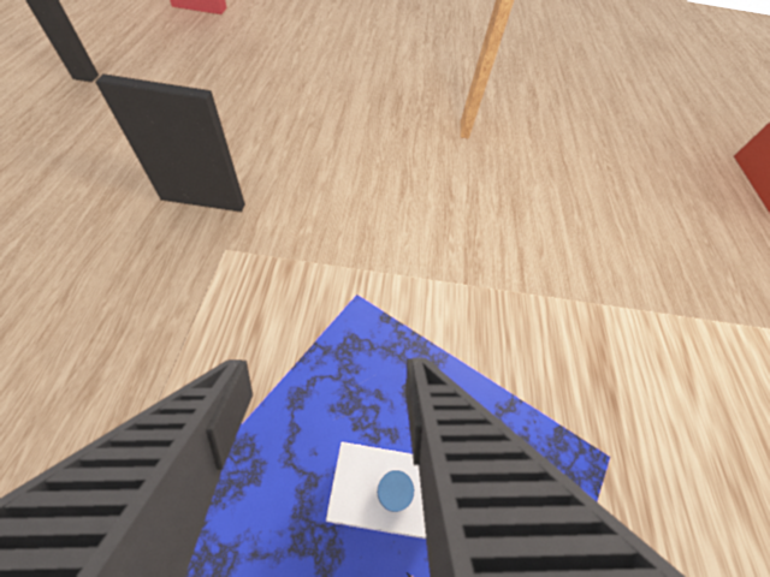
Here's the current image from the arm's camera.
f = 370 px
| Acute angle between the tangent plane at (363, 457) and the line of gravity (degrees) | 90 |
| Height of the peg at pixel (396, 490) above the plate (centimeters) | 1 |
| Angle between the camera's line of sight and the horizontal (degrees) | 57 |
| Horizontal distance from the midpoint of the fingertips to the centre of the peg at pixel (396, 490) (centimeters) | 4 |
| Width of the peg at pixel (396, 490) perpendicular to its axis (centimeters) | 2 |
